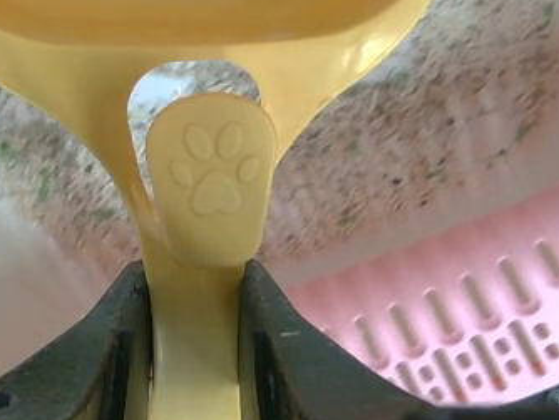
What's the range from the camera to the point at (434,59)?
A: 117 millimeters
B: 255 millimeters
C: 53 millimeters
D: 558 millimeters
B
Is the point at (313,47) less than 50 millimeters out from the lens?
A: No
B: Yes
A
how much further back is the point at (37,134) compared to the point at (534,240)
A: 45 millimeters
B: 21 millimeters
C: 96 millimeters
A
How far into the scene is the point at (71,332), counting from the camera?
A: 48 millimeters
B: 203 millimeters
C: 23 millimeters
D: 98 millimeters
D
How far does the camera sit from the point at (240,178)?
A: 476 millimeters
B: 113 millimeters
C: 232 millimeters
B
